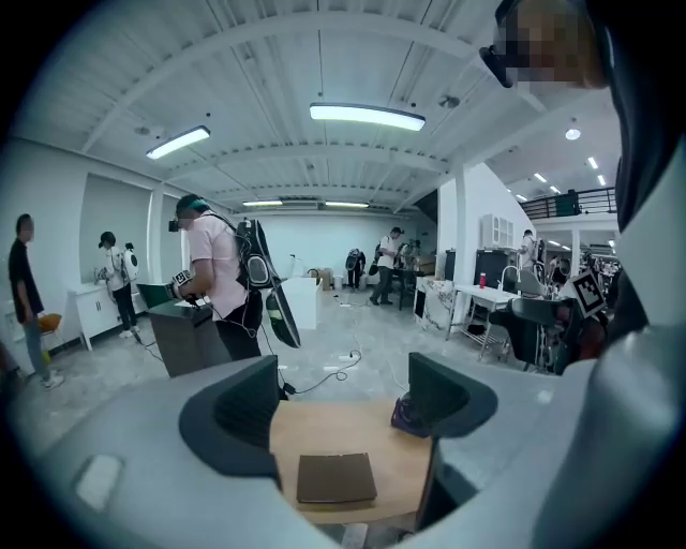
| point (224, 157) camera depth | 1958 millimeters |
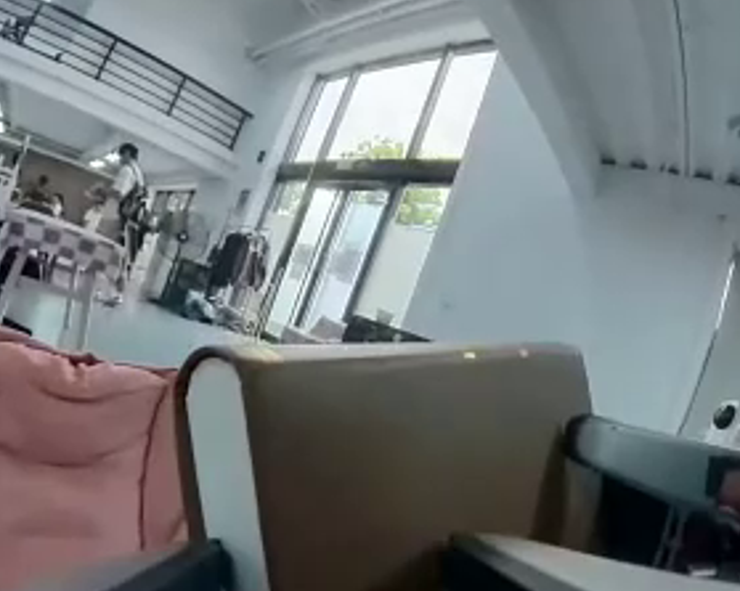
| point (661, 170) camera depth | 2631 millimeters |
